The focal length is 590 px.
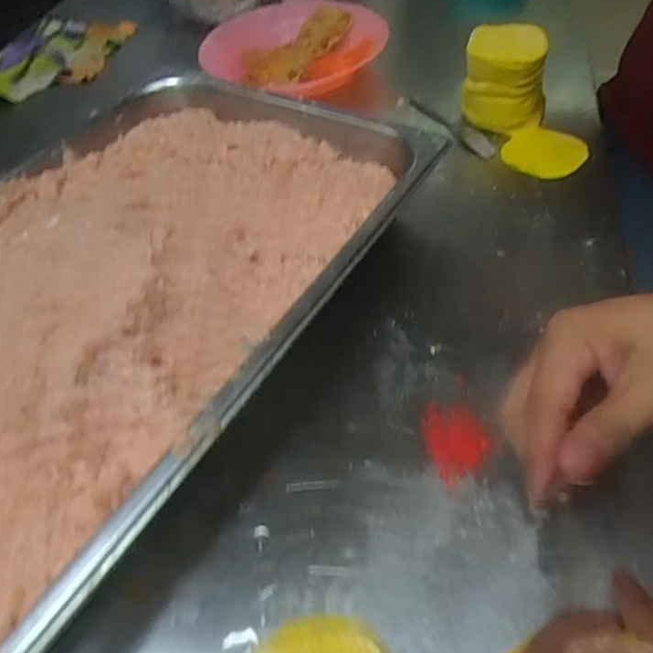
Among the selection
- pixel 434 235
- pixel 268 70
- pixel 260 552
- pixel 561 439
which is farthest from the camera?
pixel 268 70

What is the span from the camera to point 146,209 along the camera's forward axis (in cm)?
49.0

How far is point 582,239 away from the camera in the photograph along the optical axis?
18.39 inches

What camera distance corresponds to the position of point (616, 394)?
0.802 ft

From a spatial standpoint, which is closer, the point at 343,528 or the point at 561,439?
the point at 561,439

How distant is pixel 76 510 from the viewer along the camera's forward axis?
1.056ft

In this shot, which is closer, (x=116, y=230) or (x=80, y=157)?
(x=116, y=230)

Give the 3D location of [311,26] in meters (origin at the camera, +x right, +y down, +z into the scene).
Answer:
(-0.018, -0.385, 0.746)

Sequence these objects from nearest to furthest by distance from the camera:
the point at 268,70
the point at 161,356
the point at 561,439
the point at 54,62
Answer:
the point at 561,439 < the point at 161,356 < the point at 268,70 < the point at 54,62

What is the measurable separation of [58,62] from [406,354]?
0.613 m

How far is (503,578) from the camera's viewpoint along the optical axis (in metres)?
0.319

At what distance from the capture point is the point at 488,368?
15.79 inches

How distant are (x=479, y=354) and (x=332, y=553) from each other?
0.169 metres

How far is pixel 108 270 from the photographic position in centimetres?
41.3

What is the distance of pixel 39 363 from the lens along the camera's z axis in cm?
36.6

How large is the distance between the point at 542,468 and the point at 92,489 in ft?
0.776

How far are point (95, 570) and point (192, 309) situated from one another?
0.184 meters

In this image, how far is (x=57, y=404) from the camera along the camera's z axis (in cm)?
36.2

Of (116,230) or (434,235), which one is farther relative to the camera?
(434,235)

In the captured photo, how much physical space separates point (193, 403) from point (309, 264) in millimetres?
131

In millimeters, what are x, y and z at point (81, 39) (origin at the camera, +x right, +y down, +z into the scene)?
(-324, -383, 806)

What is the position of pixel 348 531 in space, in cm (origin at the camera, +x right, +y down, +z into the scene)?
(1.4, 11.9, 34.5)

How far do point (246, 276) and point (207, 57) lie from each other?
0.369 metres
